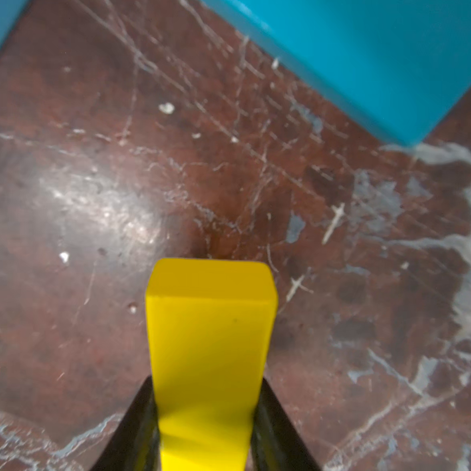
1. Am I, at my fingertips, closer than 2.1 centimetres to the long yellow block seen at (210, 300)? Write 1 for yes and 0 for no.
0
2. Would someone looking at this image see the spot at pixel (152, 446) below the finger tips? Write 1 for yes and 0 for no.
1
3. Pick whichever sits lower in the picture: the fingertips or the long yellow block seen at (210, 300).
the fingertips
